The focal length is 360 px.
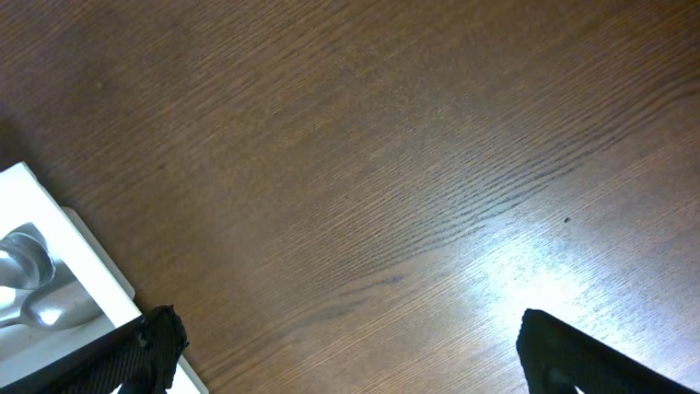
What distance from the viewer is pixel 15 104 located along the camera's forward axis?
237 millimetres

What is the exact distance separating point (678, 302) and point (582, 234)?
115 mm

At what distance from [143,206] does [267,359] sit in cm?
15.4

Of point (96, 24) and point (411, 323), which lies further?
point (411, 323)

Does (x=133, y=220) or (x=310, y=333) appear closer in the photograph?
(x=133, y=220)

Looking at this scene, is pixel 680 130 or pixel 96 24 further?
pixel 680 130

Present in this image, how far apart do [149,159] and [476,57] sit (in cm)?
24.4

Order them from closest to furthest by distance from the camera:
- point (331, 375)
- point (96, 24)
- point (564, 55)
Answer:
point (96, 24) → point (564, 55) → point (331, 375)

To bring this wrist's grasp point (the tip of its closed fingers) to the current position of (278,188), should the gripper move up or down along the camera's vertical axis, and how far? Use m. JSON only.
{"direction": "up", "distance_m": 0.040}

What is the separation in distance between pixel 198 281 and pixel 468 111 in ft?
0.788

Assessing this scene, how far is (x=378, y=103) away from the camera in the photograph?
0.254 meters

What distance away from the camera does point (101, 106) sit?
0.241m

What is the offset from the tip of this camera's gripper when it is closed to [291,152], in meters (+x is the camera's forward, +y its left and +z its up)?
(0.162, 0.040, 0.066)

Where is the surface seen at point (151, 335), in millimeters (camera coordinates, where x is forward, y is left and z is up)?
(81, 45, -32)

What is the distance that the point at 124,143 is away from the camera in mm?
247

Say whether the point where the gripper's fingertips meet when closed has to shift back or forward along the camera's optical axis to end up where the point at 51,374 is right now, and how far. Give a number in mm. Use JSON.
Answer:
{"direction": "back", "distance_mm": 35}

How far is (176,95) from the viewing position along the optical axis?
0.797ft

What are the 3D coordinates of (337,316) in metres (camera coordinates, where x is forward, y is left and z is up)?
(0.285, 0.008, -0.097)

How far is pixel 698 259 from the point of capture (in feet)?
0.976

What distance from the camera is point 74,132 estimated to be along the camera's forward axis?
243 mm

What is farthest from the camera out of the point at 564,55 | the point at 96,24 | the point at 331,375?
the point at 331,375

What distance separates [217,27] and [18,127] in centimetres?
15.2

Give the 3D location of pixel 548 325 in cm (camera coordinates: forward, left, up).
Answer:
(8.2, -4.7, -3.0)

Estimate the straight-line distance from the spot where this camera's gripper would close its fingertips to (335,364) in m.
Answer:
0.226

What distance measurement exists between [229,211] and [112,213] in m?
0.084

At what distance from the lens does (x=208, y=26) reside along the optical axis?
0.236 meters

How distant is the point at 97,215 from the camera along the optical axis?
0.255m
